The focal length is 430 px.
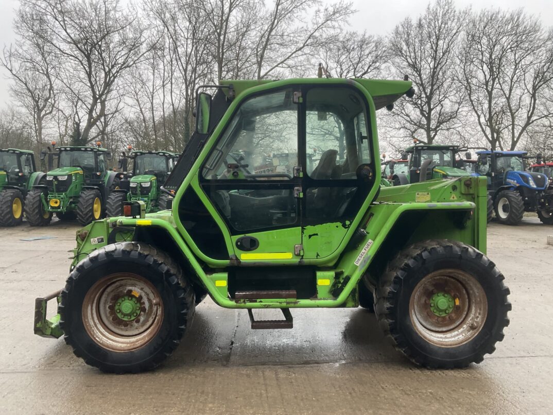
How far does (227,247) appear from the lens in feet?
11.4

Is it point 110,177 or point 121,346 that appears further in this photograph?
point 110,177

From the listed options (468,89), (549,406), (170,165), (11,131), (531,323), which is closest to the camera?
(549,406)

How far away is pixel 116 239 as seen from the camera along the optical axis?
12.8ft

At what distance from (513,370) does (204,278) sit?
8.34 ft

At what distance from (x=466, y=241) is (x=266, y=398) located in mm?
2235

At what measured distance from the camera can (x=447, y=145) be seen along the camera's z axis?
15.0m

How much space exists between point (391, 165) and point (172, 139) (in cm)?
1314

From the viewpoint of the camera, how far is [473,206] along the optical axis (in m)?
3.51

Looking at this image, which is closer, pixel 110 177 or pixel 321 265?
pixel 321 265

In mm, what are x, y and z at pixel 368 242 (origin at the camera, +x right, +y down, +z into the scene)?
(735, 282, 3445)

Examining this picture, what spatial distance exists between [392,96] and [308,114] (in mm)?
779

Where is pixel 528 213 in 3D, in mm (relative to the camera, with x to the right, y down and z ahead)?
(11027, 260, 18875)

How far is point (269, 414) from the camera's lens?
110 inches

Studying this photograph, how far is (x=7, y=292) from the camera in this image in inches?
229

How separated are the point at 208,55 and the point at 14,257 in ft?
55.2

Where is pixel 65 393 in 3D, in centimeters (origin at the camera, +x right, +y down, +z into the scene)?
(-150, 132, 306)

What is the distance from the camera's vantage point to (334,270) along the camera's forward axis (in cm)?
351

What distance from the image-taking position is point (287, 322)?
3434 mm

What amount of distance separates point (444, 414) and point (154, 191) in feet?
41.5

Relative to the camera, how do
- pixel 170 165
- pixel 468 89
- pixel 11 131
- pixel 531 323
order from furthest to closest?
pixel 11 131 > pixel 468 89 > pixel 170 165 > pixel 531 323

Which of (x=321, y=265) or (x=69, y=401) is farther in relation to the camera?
(x=321, y=265)

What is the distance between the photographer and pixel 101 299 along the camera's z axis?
136 inches
